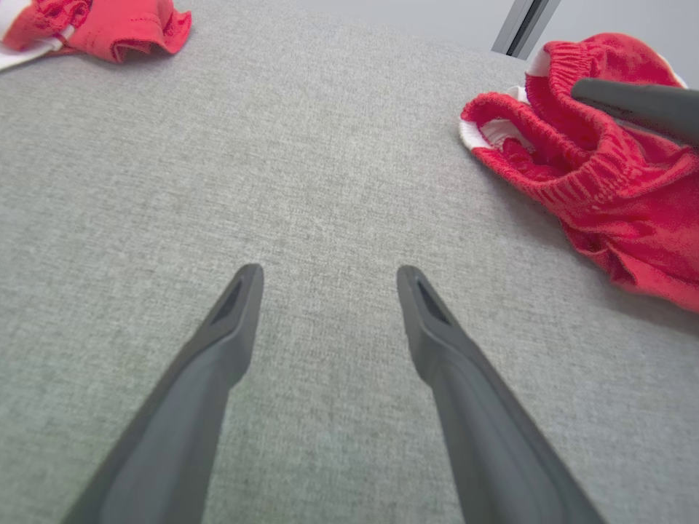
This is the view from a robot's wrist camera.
The garment at (641, 211) and pixel (529, 140) are 6 cm apart.
From the look of it, the garment at (641, 211) is 14 cm from the camera.
The segment joining pixel (44, 300) and pixel (618, 304) has a length of 22 cm.
Between pixel (673, 172) and pixel (618, 304), the nearer to the camera turns out to be pixel (673, 172).
The distance from pixel (673, 172) to pixel (370, 274) is 12 cm.
The camera is separated from pixel (370, 274) by 14 cm.
Pixel (588, 118) is at a depth of 15 cm.
